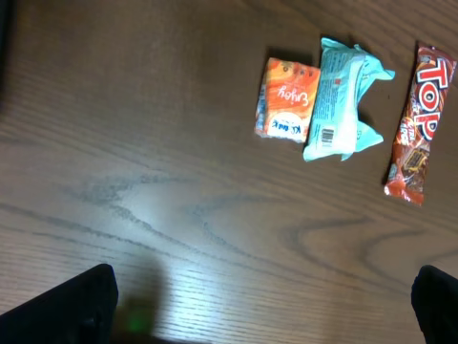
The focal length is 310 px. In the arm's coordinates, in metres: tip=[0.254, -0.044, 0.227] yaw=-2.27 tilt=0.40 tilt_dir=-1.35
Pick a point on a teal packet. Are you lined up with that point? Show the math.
Teal packet: pixel (341, 135)
Spot straight below the gripper: (205, 172)
Error right in the image: about 0.132 m
Error up in the image: about 0.040 m
Image right, in the arm's axes = (cos(yaw), sin(yaw)) = (cos(-2.27), sin(-2.27)) = (-0.644, -0.765)
Image up, in the arm's axes = (-sin(yaw), cos(yaw)) = (0.765, -0.644)
Move = error right * image right + error up * image up = 0.132 * (-0.644, -0.765) + 0.040 * (0.765, -0.644) = (-0.054, -0.127) m
Target = tip + move = (0.254, -0.044) + (-0.054, -0.127) = (0.200, -0.171) m
Distance to move = sqrt((-0.054)^2 + (-0.127)^2) = 0.138 m
Lined up (within 0.02 m)? 0.138 >= 0.02, so no
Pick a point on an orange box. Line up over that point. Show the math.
Orange box: pixel (290, 82)
Spot straight below the gripper: (205, 172)
Error right in the image: about 0.079 m
Error up in the image: about 0.090 m
Image right, in the arm's axes = (cos(yaw), sin(yaw)) = (cos(-2.27), sin(-2.27)) = (-0.644, -0.765)
Image up, in the arm's axes = (-sin(yaw), cos(yaw)) = (0.765, -0.644)
Move = error right * image right + error up * image up = 0.079 * (-0.644, -0.765) + 0.090 * (0.765, -0.644) = (0.018, -0.118) m
Target = tip + move = (0.254, -0.044) + (0.018, -0.118) = (0.272, -0.162) m
Distance to move = sqrt(0.018^2 + (-0.118)^2) = 0.119 m
Lined up already (within 0.02 m)? 0.119 >= 0.02, so no
